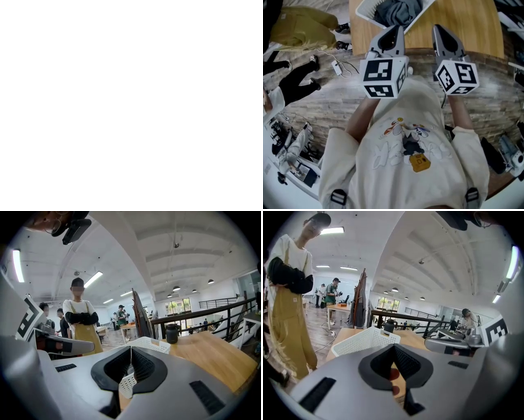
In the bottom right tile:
does the basket at (x=364, y=340) sit further than 800 millimeters away from the lens
Answer yes or no. Answer: no
distance from camera to the spot at pixel (x=341, y=343)? Answer in millimetres. Answer: 220
When you look at this picture and think about how far things are from the camera, which would you say is nearer, the spot at pixel (x=356, y=349) or the spot at pixel (x=379, y=268)? Answer: spot at pixel (x=356, y=349)
I'd like the distance from the camera to the spot at pixel (x=398, y=273). Answer in millimetres. Answer: 4049
How far back from the lens is the spot at pixel (x=364, y=313)? Answer in millimetres. Answer: 1168
the depth at the spot at pixel (x=388, y=257)? Answer in millimetres. Answer: 1038
